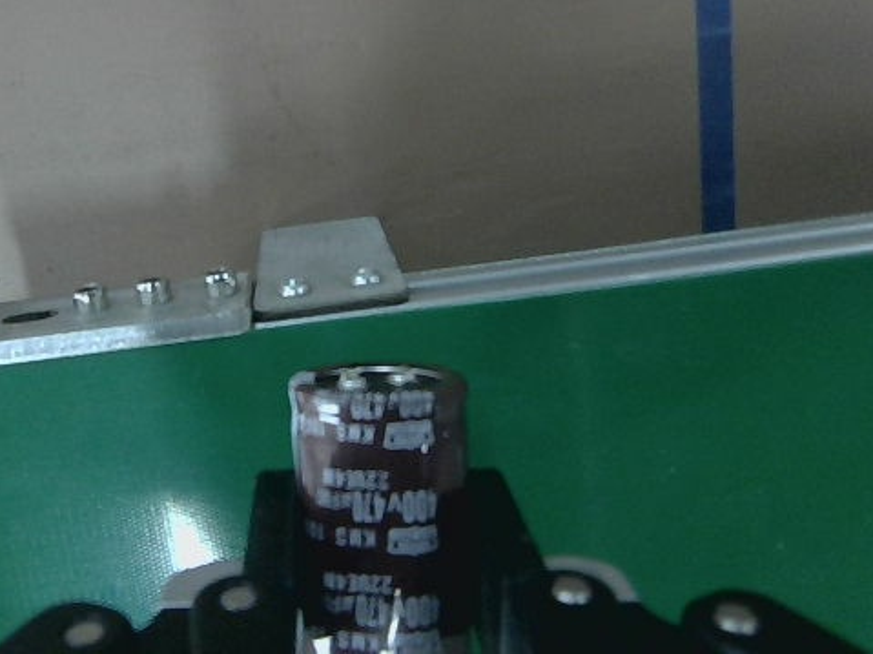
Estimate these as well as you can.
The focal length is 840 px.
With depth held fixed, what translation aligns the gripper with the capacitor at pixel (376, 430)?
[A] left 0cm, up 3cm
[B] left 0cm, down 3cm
[A] left 0cm, up 3cm
